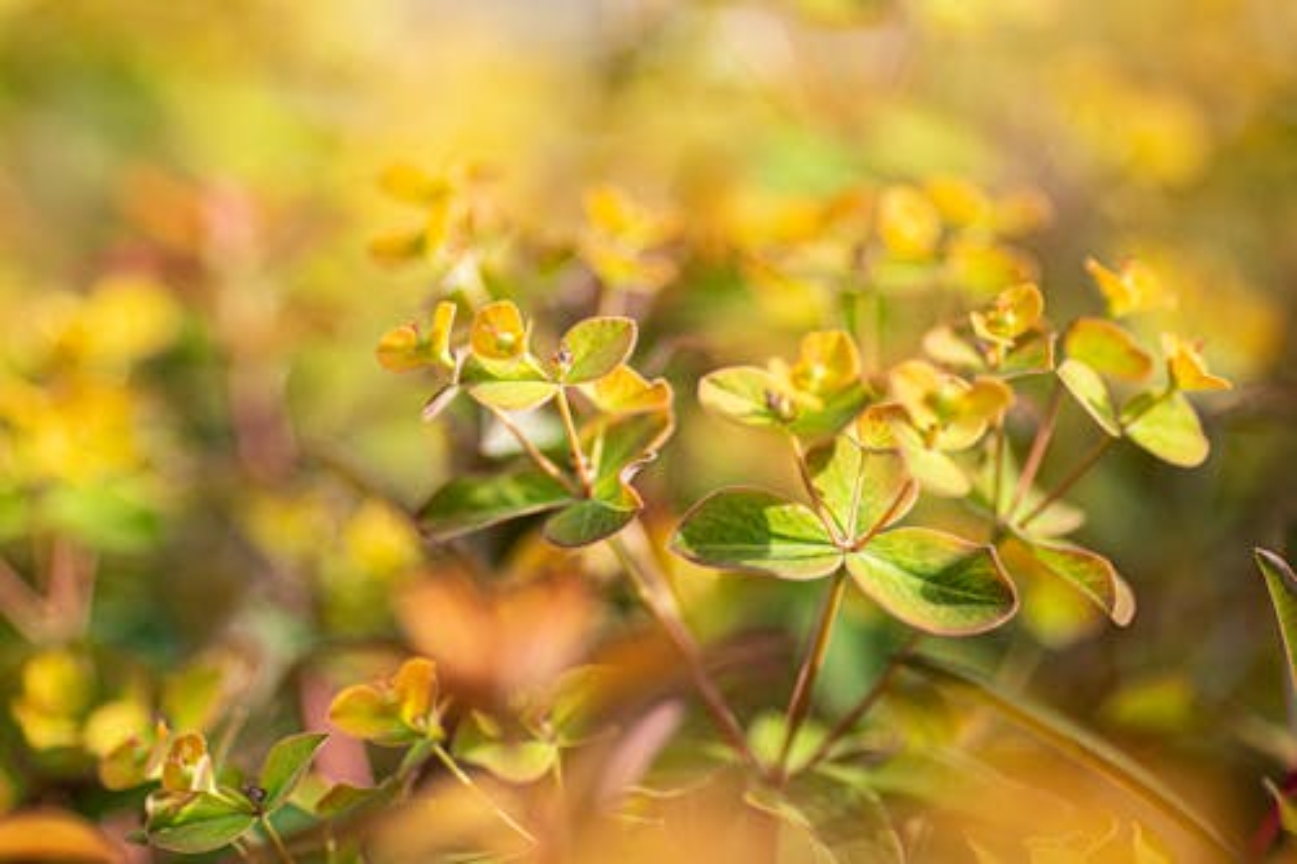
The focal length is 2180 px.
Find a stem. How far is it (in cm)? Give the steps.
Position in the image: (680, 639)
Opposite edges: (618, 535), (750, 764)
Size in the image = sqrt((750 - 618)^2 + (764 - 535)^2) = 264 px
True size ≈ 3.1 cm
Depth = focal length * true size / size in the image = 2180 * 3.1 / 264 = 25.6 cm
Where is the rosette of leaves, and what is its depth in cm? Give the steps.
Position in the image: (854, 540)
Opposite edges: (704, 499), (1012, 587)
Size in the image = sqrt((1012 - 704)^2 + (587 - 499)^2) = 320 px
True size ≈ 3.3 cm
Depth = focal length * true size / size in the image = 2180 * 3.3 / 320 = 22.5 cm
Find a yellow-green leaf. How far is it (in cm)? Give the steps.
Position in the image: (935, 582)
Opposite edges: (846, 556), (1015, 605)
Size in the image = sqrt((1015 - 846)^2 + (605 - 556)^2) = 176 px
True size ≈ 1.8 cm
Depth = focal length * true size / size in the image = 2180 * 1.8 / 176 = 22.3 cm
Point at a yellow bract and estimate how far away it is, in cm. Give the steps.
Position in the image: (948, 403)
Opposite edges: (891, 385), (1002, 413)
Size in the image = sqrt((1002 - 891)^2 + (413 - 385)^2) = 114 px
True size ≈ 1.2 cm
Depth = focal length * true size / size in the image = 2180 * 1.2 / 114 = 22.9 cm
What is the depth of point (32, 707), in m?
0.267
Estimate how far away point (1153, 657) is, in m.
0.302
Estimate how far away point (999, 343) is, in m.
0.232
